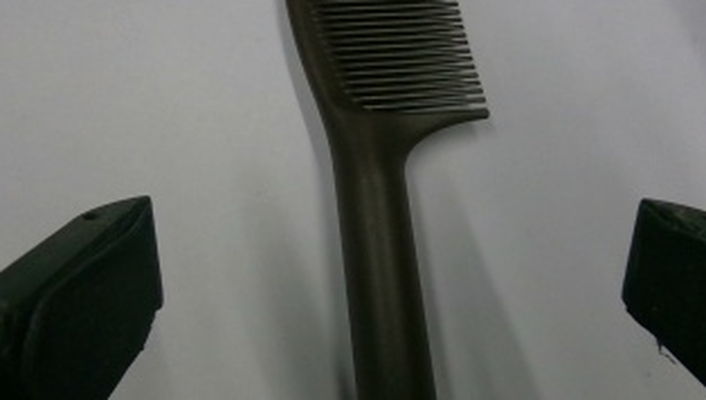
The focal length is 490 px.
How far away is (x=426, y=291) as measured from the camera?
13.5 centimetres

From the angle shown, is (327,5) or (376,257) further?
(327,5)

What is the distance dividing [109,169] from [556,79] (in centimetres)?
13.6

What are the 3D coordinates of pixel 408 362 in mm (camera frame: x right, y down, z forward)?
(13, 39, 117)

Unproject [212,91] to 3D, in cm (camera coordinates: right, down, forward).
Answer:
(-4.3, -3.3, 14.7)

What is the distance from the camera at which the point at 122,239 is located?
0.074 meters

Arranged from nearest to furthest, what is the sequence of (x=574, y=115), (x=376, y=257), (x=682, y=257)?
(x=682, y=257), (x=376, y=257), (x=574, y=115)

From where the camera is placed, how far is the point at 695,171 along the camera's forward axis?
0.461 feet

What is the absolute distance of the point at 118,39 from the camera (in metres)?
0.151

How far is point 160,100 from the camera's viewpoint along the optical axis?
14.7cm

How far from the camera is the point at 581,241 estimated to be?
137 mm

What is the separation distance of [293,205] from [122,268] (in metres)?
0.069

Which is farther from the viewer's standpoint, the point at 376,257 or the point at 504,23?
the point at 504,23

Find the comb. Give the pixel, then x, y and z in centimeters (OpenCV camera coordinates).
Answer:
(383, 140), at (0.8, -1.6, 13.1)

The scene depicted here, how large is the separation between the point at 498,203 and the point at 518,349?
40 mm

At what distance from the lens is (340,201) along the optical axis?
12.9cm

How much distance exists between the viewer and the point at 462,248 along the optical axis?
5.40 inches
